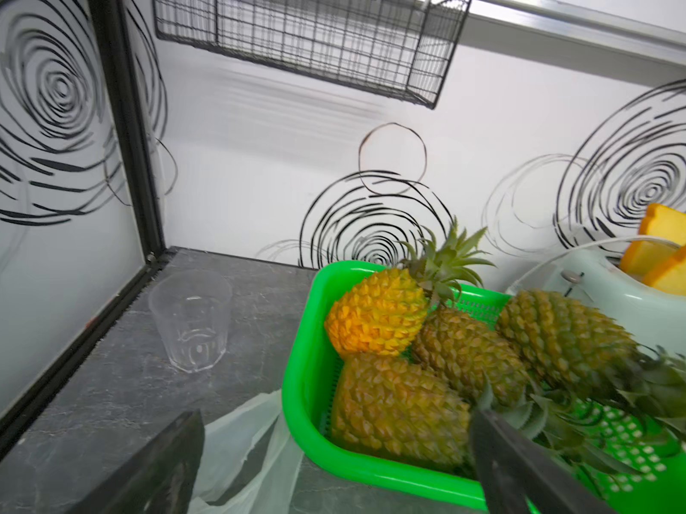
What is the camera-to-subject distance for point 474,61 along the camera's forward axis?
0.432 meters

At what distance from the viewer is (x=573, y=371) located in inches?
12.13

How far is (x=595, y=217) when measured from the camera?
0.565 metres

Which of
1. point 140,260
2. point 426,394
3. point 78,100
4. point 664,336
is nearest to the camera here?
point 426,394

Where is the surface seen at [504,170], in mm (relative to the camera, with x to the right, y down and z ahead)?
(285, -144, 518)

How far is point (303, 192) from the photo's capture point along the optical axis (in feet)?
1.724

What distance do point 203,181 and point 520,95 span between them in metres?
0.541

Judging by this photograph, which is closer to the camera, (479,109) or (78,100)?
(78,100)

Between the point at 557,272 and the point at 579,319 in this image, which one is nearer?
the point at 579,319

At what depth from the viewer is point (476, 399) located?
306 mm

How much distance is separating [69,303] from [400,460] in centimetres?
45.1

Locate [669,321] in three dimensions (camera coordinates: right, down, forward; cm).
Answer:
(40.9, 7.5, 37.0)

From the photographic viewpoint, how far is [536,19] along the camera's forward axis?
1.226 feet

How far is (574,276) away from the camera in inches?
15.96

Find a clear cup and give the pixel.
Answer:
[193, 321]

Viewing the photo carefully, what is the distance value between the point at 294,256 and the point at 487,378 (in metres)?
0.392

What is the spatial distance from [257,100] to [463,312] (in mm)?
426

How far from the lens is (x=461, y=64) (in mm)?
434
